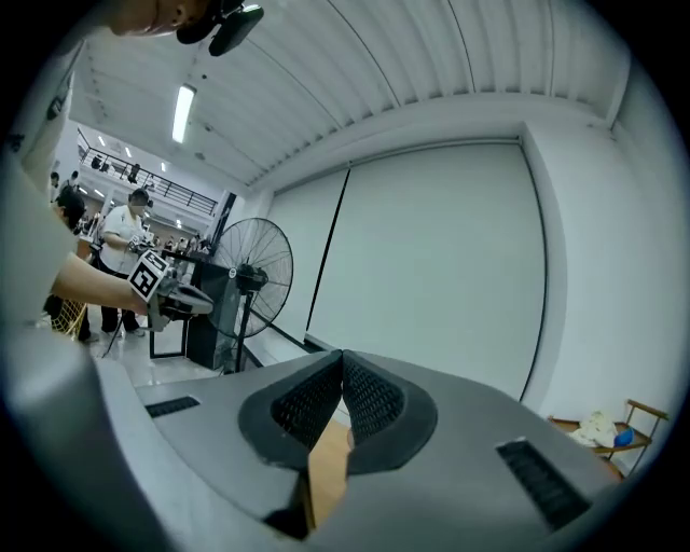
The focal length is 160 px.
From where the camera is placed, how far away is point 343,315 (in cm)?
130.6

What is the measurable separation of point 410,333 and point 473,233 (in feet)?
2.548

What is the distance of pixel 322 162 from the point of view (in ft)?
5.852

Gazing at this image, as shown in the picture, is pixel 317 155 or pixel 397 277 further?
pixel 317 155

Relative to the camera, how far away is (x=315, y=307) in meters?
1.496

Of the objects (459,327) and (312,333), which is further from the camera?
(312,333)

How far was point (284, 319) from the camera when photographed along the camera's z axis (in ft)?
5.619

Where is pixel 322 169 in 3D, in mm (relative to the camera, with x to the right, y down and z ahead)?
(-290, -1364, 1916)

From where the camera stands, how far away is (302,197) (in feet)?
6.889

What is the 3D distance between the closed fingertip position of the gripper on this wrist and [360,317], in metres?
1.148

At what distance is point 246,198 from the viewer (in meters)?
3.167

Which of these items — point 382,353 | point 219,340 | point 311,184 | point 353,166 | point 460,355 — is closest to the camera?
point 460,355

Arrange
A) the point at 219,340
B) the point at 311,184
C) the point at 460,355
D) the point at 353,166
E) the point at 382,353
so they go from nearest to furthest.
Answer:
the point at 460,355 → the point at 382,353 → the point at 219,340 → the point at 353,166 → the point at 311,184

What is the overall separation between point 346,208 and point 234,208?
12.128ft

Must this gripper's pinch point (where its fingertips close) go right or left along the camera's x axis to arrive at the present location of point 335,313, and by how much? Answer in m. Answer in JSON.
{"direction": "left", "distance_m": 0.070}

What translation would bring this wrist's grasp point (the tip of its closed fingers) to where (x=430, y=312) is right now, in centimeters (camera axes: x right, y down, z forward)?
(54.8, 19.1, 83.7)

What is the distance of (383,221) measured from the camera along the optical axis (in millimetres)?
1287

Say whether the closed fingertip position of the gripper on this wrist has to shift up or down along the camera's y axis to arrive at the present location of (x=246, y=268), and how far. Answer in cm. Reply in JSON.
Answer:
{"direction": "up", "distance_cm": 8.2}

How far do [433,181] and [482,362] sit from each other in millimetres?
1305

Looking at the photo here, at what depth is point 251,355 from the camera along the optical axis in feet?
5.448

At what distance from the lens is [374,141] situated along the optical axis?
4.372 ft

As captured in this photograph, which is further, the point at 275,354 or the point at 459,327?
the point at 275,354

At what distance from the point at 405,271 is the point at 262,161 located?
9.462 feet

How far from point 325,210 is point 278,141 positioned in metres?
1.360

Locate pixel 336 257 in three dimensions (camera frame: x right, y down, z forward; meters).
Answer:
(-0.074, -0.151, 1.481)

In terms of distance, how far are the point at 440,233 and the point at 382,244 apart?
437 mm

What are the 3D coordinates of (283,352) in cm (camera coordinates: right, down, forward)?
(-64.0, 81.2, 152.9)
